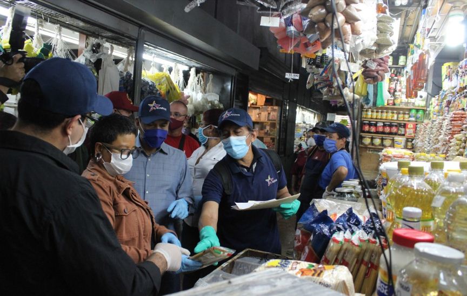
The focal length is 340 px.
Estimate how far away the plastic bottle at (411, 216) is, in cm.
97.6
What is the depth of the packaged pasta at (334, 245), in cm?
135.1
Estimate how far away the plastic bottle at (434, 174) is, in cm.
143.5
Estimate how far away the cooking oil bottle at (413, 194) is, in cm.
122.8
